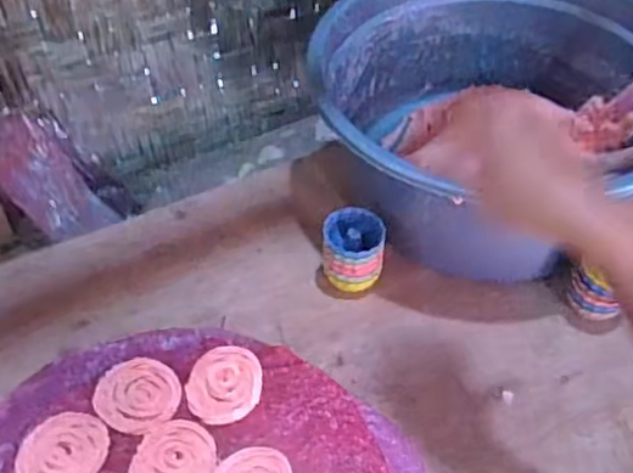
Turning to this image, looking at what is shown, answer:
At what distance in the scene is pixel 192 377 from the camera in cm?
66.6

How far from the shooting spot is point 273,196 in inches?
33.76

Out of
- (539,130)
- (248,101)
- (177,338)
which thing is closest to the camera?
(539,130)

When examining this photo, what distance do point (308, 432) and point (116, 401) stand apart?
0.18 meters

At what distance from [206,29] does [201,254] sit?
1.005 feet

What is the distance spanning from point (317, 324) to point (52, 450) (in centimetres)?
27.7

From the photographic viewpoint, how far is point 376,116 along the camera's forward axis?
0.96 meters

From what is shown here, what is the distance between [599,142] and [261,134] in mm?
471

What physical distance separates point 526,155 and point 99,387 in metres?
0.45

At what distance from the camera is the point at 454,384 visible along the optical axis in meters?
0.67

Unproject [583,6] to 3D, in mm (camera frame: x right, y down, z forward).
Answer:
(312, -265, 834)

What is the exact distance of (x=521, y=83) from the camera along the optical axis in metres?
0.92

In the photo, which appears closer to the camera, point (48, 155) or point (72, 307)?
point (72, 307)

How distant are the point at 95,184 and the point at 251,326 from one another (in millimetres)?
342

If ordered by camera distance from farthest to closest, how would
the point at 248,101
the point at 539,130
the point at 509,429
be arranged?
the point at 248,101, the point at 509,429, the point at 539,130

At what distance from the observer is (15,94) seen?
33.67 inches

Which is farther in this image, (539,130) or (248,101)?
(248,101)

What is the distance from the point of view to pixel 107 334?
71.3 cm

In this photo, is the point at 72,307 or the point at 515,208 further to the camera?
the point at 72,307

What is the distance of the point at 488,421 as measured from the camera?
64.2 cm

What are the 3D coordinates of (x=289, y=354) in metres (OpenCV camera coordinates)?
(-0.027, 0.118, 0.688)

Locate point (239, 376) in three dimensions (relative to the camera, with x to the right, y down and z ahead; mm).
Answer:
(-73, 135, 662)

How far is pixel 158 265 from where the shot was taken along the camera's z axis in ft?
2.57
